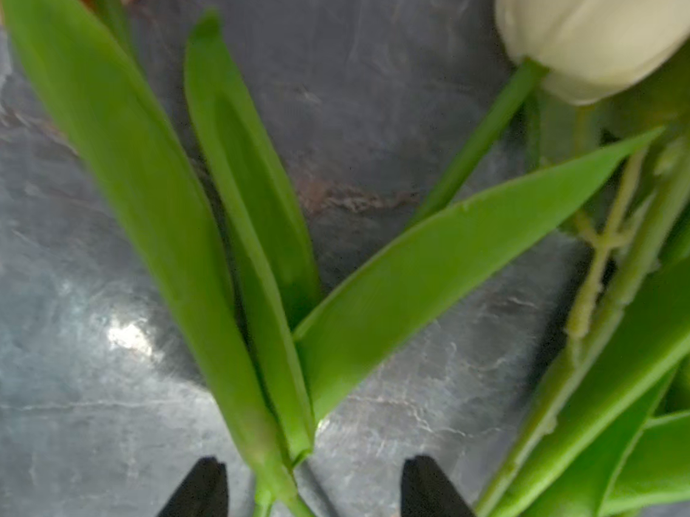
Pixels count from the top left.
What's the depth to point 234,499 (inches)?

4.9 inches.

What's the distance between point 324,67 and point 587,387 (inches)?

3.8 inches.

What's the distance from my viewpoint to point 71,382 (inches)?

3.8 inches.

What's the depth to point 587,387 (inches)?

4.3 inches.

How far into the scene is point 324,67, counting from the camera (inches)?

3.5 inches.

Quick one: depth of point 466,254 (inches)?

3.3 inches.

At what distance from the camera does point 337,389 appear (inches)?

3.8 inches.

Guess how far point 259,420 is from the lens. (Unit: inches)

3.7 inches.

